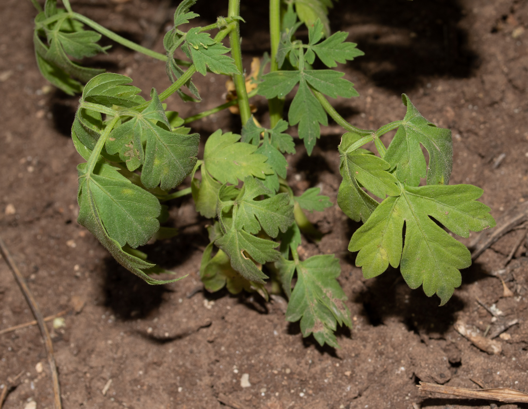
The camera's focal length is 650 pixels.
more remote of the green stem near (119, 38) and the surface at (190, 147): The green stem near (119, 38).
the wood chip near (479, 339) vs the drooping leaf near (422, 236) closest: The drooping leaf.
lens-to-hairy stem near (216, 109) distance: 10.1 inches.
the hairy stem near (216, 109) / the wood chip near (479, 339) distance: 5.4 inches.
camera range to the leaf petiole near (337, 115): 9.3 inches.
